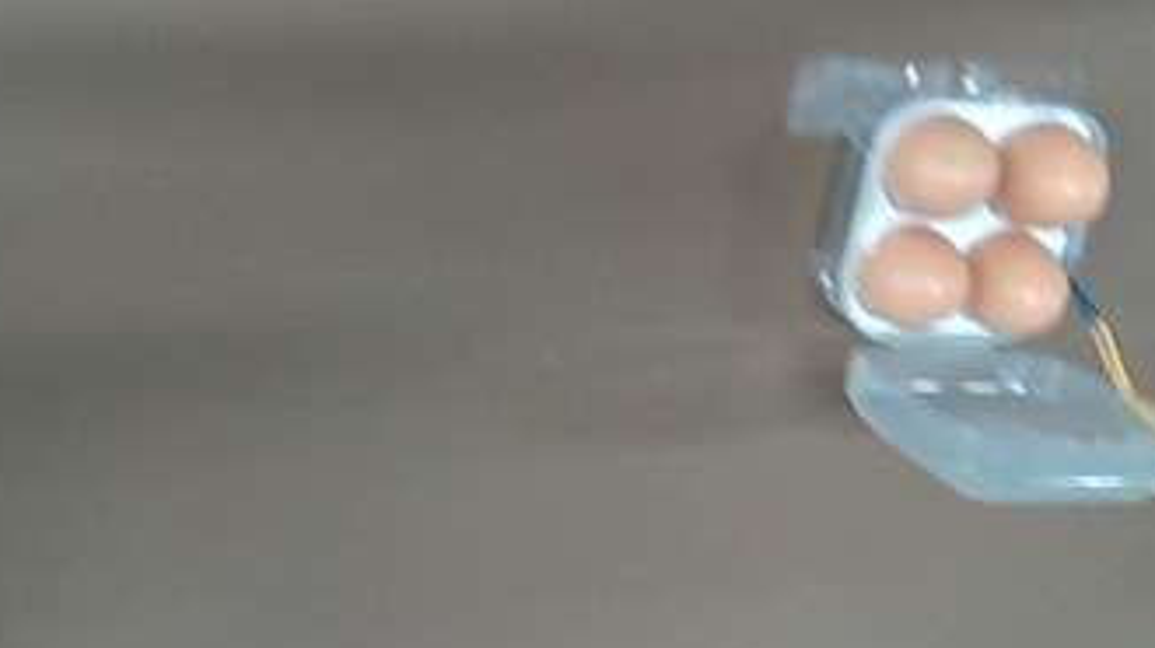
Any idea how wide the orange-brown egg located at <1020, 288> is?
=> approx. 3.8 cm
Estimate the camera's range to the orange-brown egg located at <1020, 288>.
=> approx. 54.1 cm
